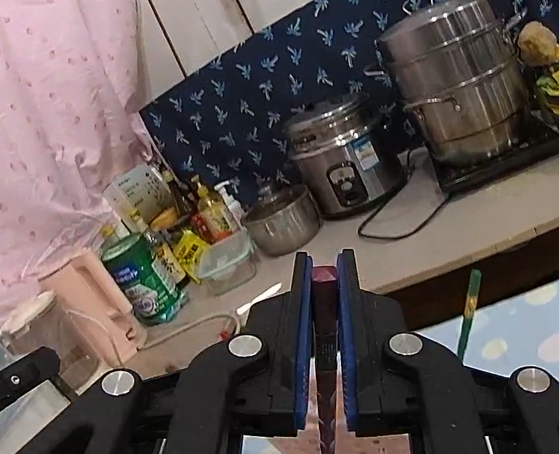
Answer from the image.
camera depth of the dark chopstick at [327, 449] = 149 millimeters.
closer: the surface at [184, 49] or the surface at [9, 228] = The surface at [9, 228].
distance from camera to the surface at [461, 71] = 677 millimeters.
